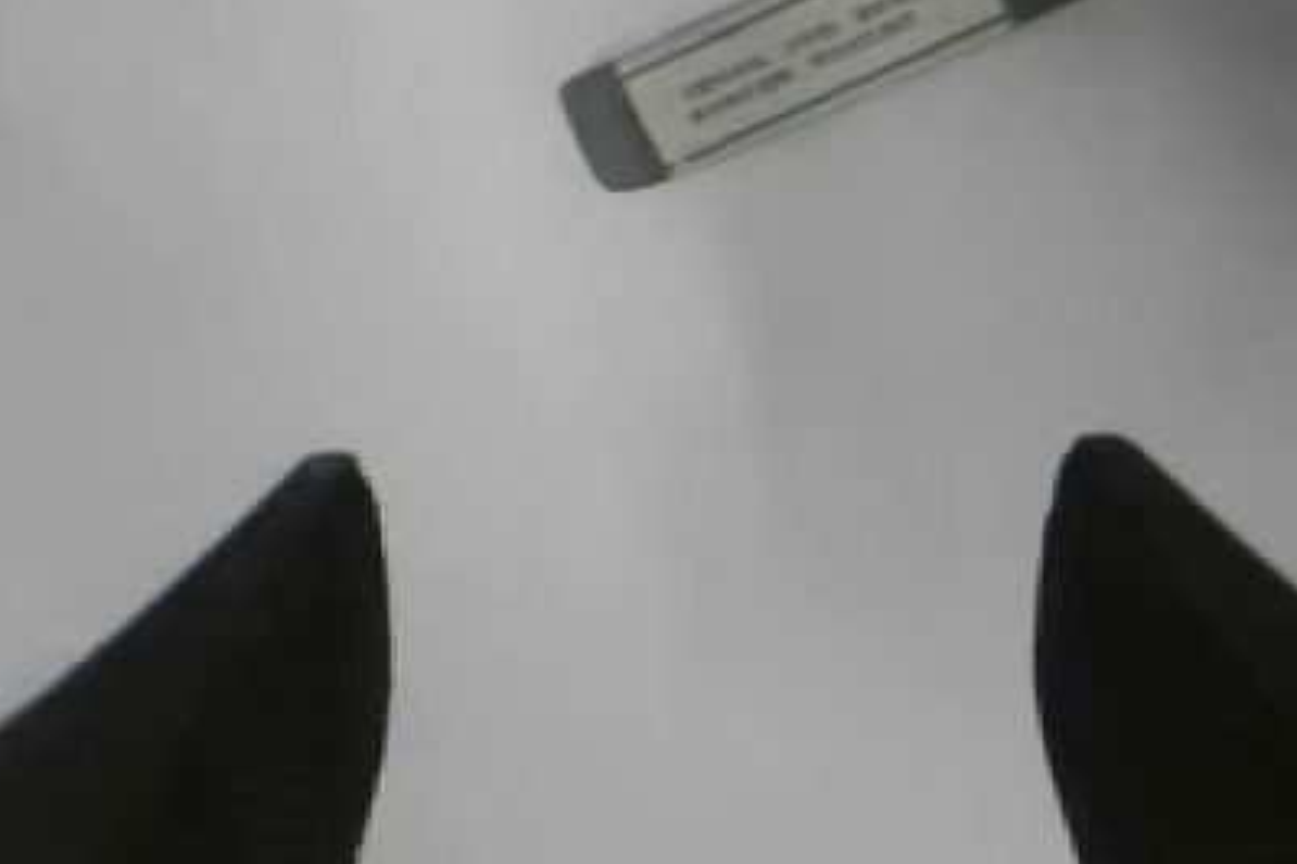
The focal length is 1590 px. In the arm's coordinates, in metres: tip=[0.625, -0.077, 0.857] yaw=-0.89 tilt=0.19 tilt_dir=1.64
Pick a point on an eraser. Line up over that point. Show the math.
Eraser: at (832, 34)
Where the gripper would land: (808, 242)
Error right in the picture ≈ 0.003 m
Error up in the picture ≈ 0.027 m
Picture right, in the arm's axes = (cos(yaw), sin(yaw)) = (cos(-0.89), sin(-0.89)) = (0.629, -0.777)
Picture up, in the arm's axes = (-sin(yaw), cos(yaw)) = (0.777, 0.629)
Move = error right · picture right + error up · picture up = 0.003 · (0.629, -0.777) + 0.027 · (0.777, 0.629) = (0.023, 0.015) m
Target = tip + move = (0.625, -0.077) + (0.023, 0.015) = (0.648, -0.062) m
Length of the move = √(0.023² + 0.015²) = 0.027 m
Lined up already (within 0.02 m)? 0.027 ≥ 0.02, so no
